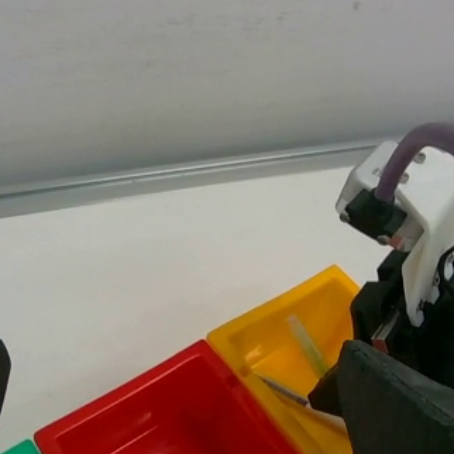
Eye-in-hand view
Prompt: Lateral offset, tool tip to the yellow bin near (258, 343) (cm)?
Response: Right by 5 cm

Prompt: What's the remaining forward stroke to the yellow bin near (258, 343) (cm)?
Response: 14 cm

